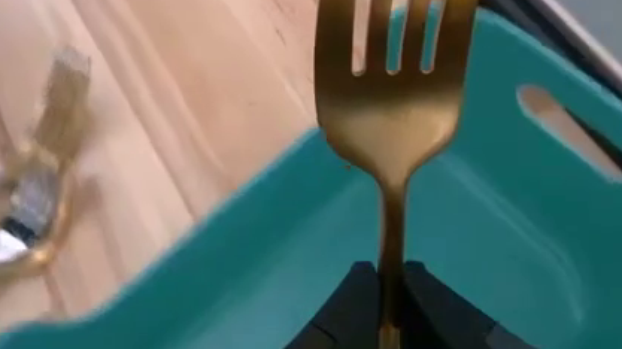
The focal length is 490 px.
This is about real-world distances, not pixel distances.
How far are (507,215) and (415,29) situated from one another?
13.6 cm

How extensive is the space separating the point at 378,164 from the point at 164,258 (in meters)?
0.10

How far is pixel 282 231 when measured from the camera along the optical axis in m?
0.21

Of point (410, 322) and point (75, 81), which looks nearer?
point (410, 322)

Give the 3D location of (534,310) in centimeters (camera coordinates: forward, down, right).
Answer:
(19.5, 5.8, 9.5)

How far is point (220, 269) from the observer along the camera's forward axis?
0.656 ft

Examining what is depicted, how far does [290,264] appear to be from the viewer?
0.22 m

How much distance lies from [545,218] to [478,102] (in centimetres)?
5.8

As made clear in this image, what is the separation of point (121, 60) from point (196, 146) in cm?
7.1

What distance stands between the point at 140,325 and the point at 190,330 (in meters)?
0.03

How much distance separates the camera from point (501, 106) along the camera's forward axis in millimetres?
180

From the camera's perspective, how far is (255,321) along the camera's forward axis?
0.687ft

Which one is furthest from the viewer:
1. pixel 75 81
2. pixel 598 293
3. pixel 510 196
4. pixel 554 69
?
pixel 75 81

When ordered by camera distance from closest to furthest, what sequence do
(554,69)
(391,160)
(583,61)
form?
1. (391,160)
2. (554,69)
3. (583,61)

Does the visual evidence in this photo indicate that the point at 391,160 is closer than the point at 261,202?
Yes

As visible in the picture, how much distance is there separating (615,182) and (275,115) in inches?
6.17

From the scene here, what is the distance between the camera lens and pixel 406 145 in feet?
0.34

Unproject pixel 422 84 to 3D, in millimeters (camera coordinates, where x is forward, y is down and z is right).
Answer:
(102, -19, 24)

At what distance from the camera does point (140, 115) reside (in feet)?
0.85

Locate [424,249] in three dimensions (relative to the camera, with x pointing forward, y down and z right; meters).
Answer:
(0.215, 0.034, 0.052)

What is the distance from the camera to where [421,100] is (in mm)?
102

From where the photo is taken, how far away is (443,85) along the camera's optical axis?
10.2 cm

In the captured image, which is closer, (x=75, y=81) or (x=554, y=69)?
(x=554, y=69)
